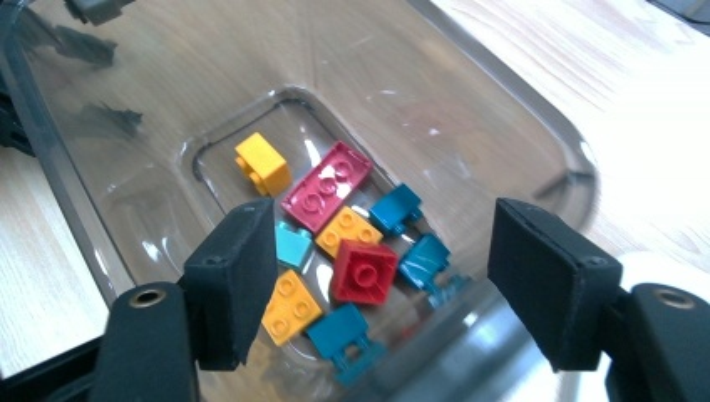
Q1. the yellow brick located at column 262, row 163 broader than 53 millimetres
(yes/no)
A1. no

Q2. Does the red block located at column 312, row 203 surpass 42 millimetres in width? (yes/no)
A2. no

Q3. How long is the red block located at column 312, row 203 from one end to the other, in mm? Roughly is fine. Spell it out.
A3. sixty-two millimetres

